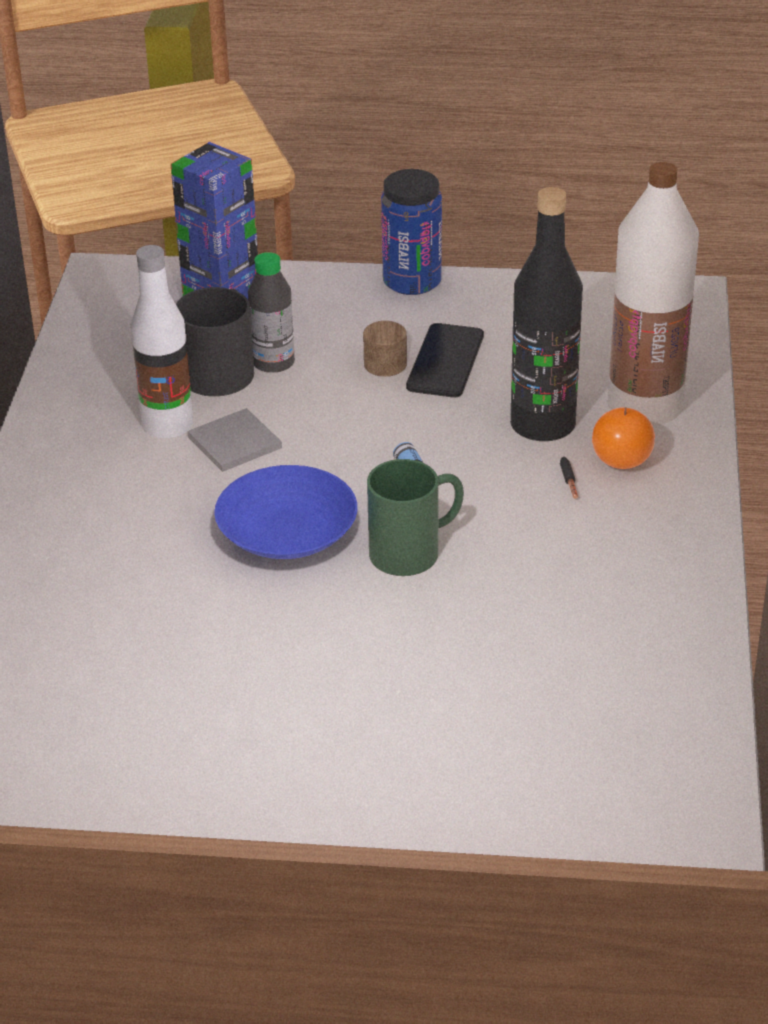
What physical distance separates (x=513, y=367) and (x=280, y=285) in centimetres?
29.8

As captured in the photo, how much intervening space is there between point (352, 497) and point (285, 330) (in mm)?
304

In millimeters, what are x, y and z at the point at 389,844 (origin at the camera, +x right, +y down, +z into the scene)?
(5, 304, 1880)

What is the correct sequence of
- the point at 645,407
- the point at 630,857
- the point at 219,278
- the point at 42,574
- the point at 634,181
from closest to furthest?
1. the point at 630,857
2. the point at 42,574
3. the point at 645,407
4. the point at 219,278
5. the point at 634,181

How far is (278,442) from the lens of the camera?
2.34 meters

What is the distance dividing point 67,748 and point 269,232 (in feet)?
7.98

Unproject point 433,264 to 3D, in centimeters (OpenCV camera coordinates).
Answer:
(6.2, -31.0, 257.4)

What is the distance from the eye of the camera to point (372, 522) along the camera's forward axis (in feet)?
7.05

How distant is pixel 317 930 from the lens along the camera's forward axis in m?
1.77

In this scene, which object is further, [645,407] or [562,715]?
[645,407]

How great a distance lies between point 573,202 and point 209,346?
210.3cm

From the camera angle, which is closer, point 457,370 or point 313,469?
point 313,469

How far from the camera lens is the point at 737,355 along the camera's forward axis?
12.785 feet

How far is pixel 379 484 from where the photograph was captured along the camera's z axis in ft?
7.13

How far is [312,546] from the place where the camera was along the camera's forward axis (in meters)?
2.21

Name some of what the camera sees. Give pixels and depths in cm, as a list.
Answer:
- jar (411, 231): 253.1 cm
- plug (568, 475): 228.4 cm

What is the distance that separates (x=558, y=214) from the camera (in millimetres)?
2195

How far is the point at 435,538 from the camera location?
216.8 centimetres
